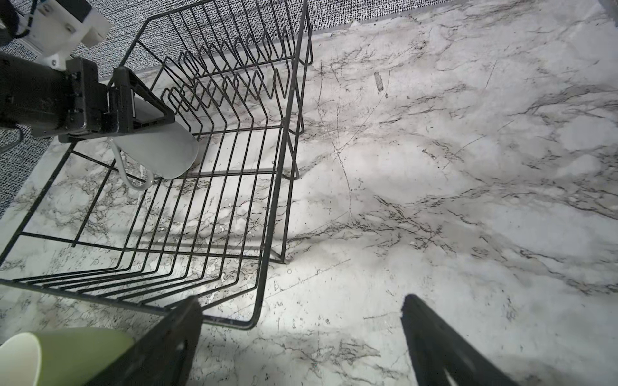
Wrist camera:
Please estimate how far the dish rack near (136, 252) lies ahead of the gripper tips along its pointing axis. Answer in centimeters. About 20 cm, forward only.
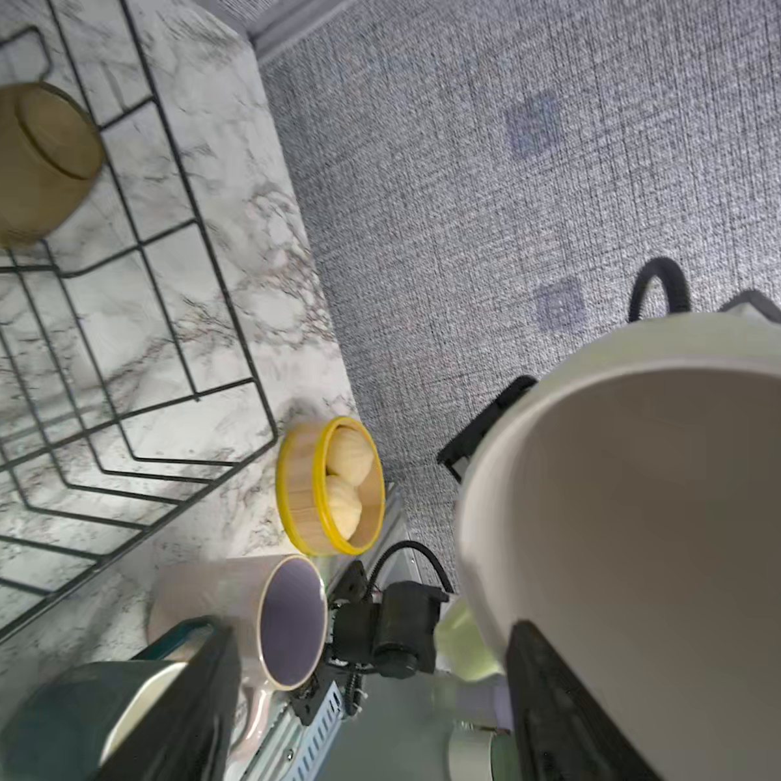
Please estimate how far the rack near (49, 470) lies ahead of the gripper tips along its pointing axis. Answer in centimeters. About 18 cm, forward only.
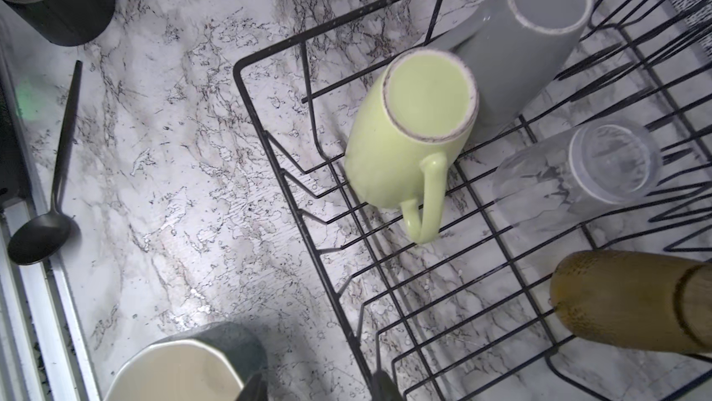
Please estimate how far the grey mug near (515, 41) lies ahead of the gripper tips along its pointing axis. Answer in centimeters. About 15 cm, forward only.
